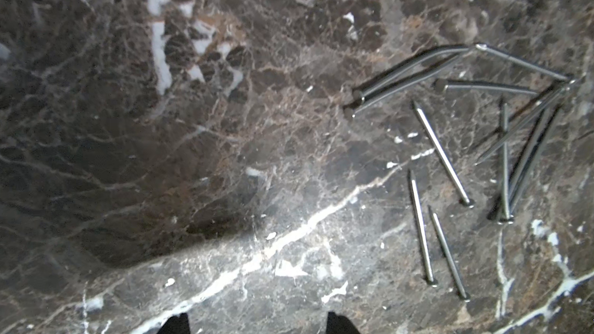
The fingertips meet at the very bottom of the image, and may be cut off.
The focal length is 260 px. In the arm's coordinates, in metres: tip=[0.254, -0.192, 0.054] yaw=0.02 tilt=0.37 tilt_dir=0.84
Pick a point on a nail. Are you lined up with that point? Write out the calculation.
Nail: pixel (467, 201)
Where the gripper would land: (238, 269)
Gap right in the picture ≈ 0.142 m
Gap up in the picture ≈ 0.025 m
Picture right, in the arm's axes = (cos(yaw), sin(yaw)) = (cos(0.02), sin(0.02)) = (1.000, 0.020)
Picture up, in the arm's axes = (-sin(yaw), cos(yaw)) = (-0.020, 1.000)
Move = gap right × picture right + gap up × picture up = 0.142 × (1.000, 0.020) + 0.025 × (-0.020, 1.000) = (0.141, 0.028) m
Target = tip + move = (0.254, -0.192) + (0.141, 0.028) = (0.395, -0.164) m
Length of the move = √(0.141² + 0.028²) = 0.144 m
Lined up (within 0.02 m)? 0.144 ≥ 0.02, so no
